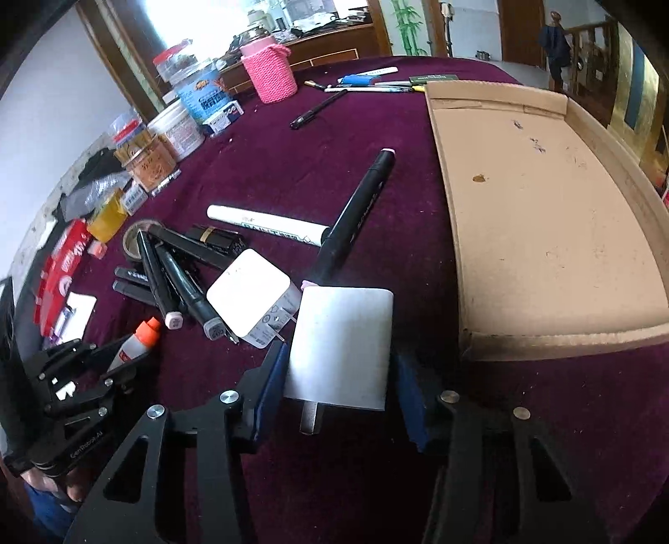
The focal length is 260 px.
**For my depth test, please say which of the surface at (447, 81) and the surface at (305, 440) is the farther object.**
The surface at (447, 81) is the farther one.

**At what distance from the camera does the surface at (232, 414) appear? Use centimeters.**
Maybe 7.0 centimeters.

**Depth to the surface at (193, 293), please. Use centimeters.**
I'd say 15.8 centimeters.

**Need the camera-distance difference: the surface at (476, 175) minus the surface at (248, 329). Use centimeters.**
Roughly 4.0 centimeters.

